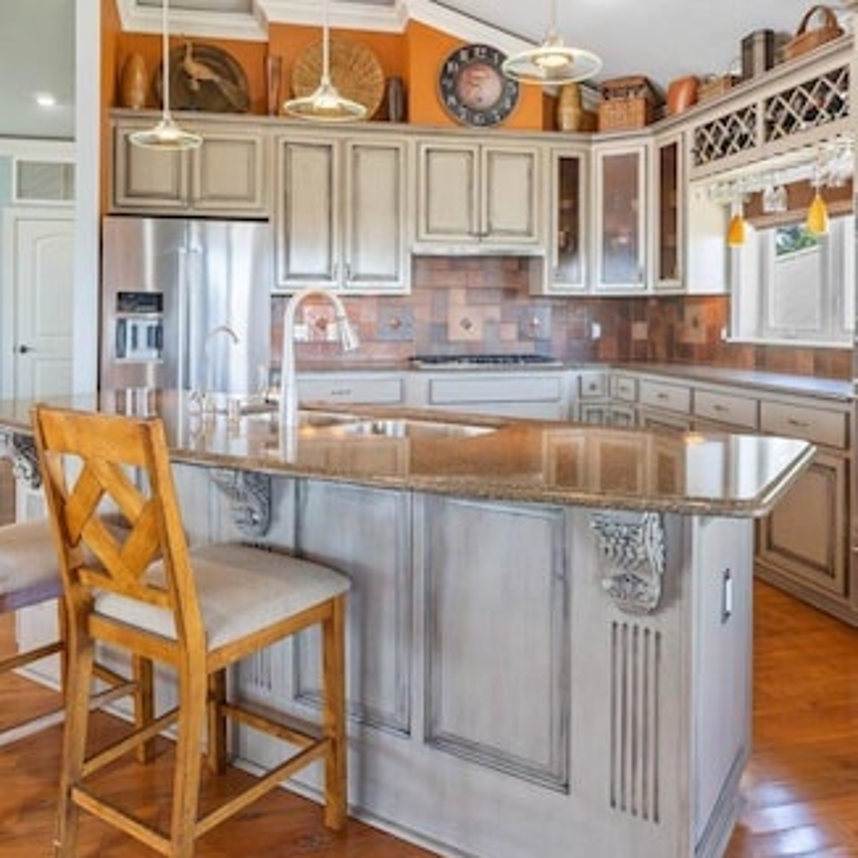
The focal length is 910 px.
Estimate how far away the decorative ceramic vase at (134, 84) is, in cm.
493.4
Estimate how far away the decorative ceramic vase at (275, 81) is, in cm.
525.0
